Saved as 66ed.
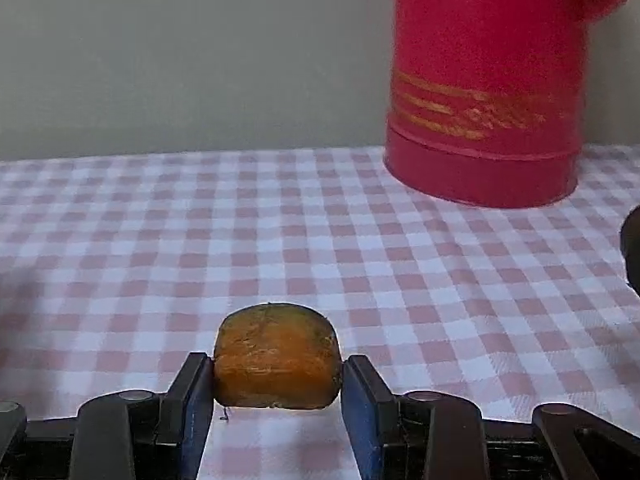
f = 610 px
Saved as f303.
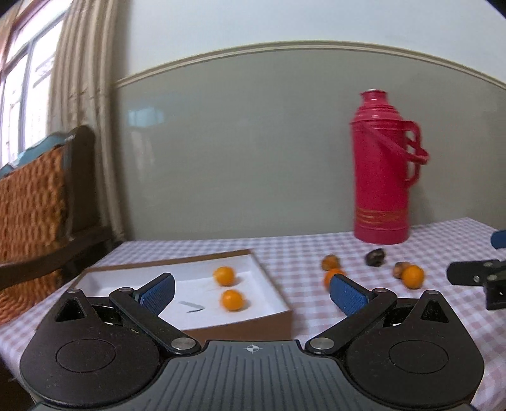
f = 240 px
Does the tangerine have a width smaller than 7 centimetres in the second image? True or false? true
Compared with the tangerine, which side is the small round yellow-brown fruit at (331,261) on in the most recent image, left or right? right
